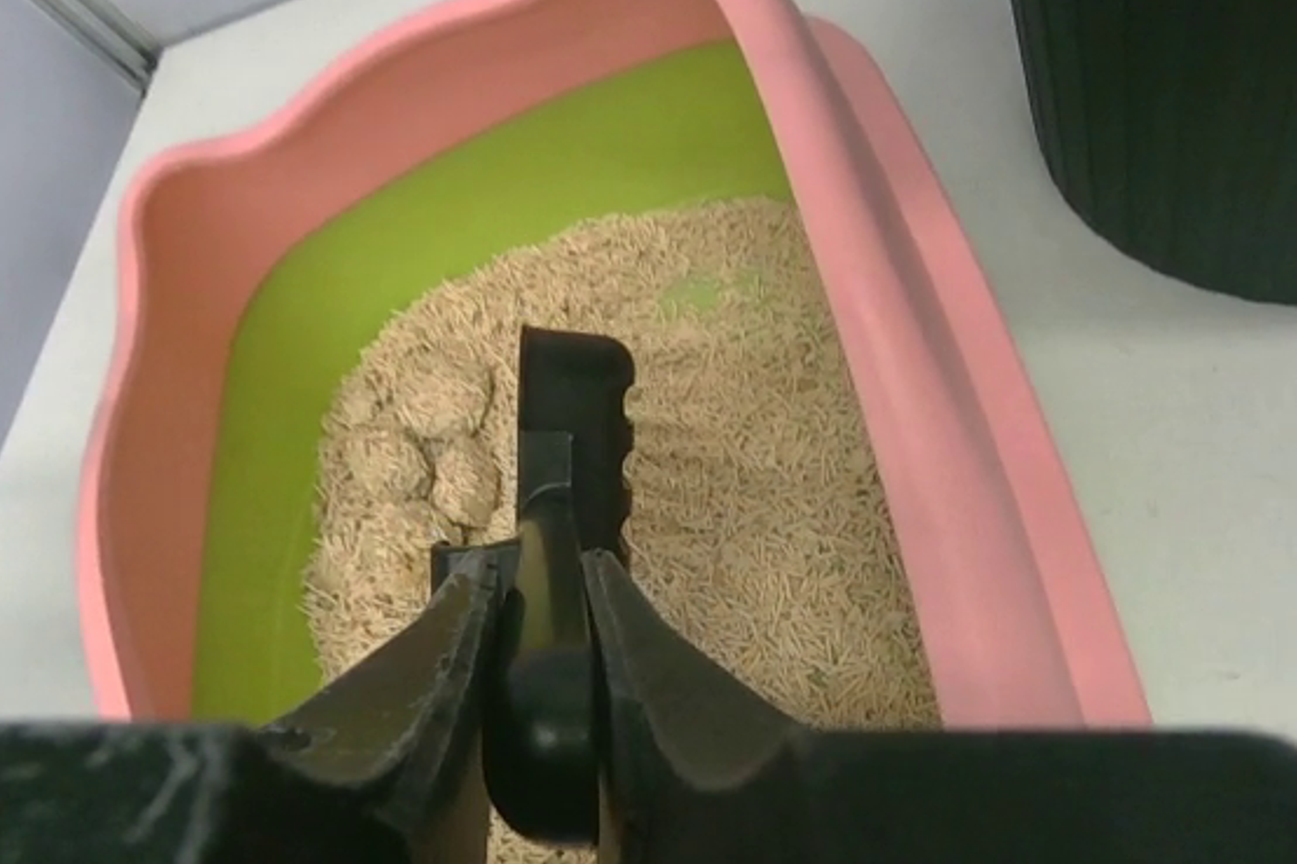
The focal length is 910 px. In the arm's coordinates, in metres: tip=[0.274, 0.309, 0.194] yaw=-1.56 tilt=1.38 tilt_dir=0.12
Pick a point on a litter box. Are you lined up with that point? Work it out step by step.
Litter box: at (644, 73)
Spot straight below the gripper: (542, 575)
Gap right in the image ~ -0.012 m (measured parallel to the ground, though from here the point appears right of the landing spot)
Gap up in the image ~ 0.222 m
Image right, in the arm's axes = (cos(yaw), sin(yaw)) = (cos(-1.56), sin(-1.56)) = (0.011, -1.000)
Image up, in the arm's axes = (-sin(yaw), cos(yaw)) = (1.000, 0.011)
Move = gap right * image right + gap up * image up = -0.012 * (0.011, -1.000) + 0.222 * (1.000, 0.011) = (0.222, 0.014) m
Goal = tip + move = (0.274, 0.309) + (0.222, 0.014) = (0.496, 0.323) m
Distance to move = sqrt(0.222**2 + 0.014**2) = 0.222 m
Lined up (within 0.02 m)? 0.222 >= 0.02, so no
